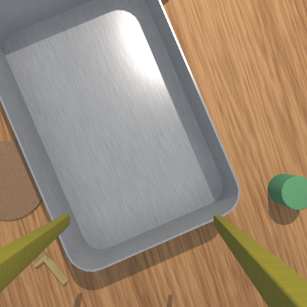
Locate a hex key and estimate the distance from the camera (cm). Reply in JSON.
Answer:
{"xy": [51, 266], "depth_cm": 30.4}

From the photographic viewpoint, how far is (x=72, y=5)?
0.306 m

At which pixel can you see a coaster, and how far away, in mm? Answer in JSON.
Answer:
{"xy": [2, 182], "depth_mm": 307}

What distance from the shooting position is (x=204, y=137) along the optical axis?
0.308m

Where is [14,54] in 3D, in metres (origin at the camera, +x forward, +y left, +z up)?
(0.309, 0.177, 0.126)

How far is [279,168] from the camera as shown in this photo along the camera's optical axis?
1.044 ft

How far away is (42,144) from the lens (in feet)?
1.002

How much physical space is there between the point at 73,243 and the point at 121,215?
66 millimetres

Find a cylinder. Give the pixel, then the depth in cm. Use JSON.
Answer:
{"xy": [292, 191], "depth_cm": 28.3}

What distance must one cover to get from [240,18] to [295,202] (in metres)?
0.242

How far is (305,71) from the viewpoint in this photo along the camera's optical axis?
31.9 cm

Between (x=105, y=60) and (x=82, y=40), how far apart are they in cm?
3.9

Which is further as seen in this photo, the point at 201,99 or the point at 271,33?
the point at 271,33

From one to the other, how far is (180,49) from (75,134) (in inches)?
6.39

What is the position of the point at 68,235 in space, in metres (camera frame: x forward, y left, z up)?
(0.273, 0.095, -0.091)

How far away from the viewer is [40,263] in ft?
1.001

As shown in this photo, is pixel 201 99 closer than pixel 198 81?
Yes

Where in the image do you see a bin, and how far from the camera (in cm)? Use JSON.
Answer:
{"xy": [107, 121], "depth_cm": 31.1}

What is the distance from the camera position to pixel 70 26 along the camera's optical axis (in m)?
0.311

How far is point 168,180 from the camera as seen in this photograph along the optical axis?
31.2 centimetres
